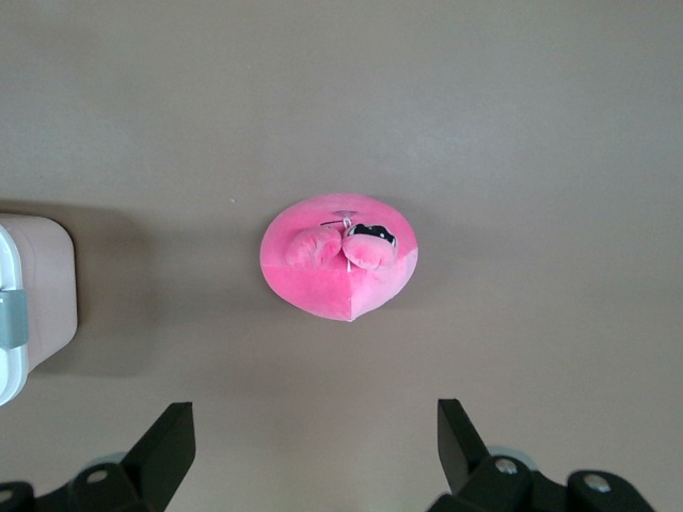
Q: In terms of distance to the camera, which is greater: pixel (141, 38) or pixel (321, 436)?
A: Pixel (321, 436).
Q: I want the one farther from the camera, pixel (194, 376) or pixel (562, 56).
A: Pixel (194, 376).
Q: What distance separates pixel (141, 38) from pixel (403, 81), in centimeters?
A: 34.4 cm.
